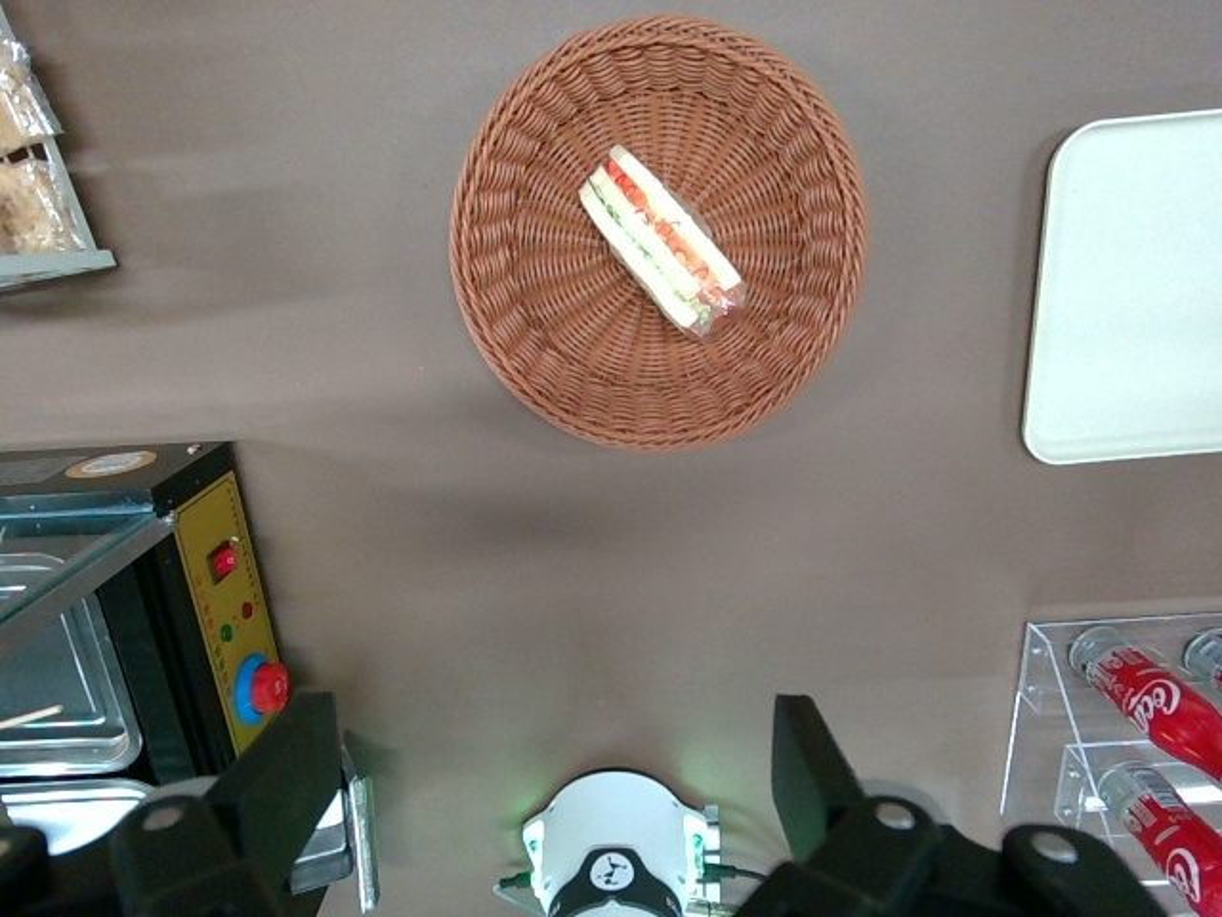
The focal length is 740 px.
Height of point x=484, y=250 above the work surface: 3.9cm
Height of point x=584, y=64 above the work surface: 4.9cm
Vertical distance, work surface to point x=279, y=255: 0.0cm
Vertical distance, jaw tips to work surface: 46.0cm
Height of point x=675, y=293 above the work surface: 12.1cm
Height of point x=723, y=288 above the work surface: 13.0cm
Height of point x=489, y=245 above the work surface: 3.5cm
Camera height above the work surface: 59.7cm
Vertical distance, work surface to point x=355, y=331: 0.0cm
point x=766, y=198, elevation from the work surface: 1.6cm
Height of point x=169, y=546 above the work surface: 12.0cm
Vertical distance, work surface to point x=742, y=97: 2.9cm
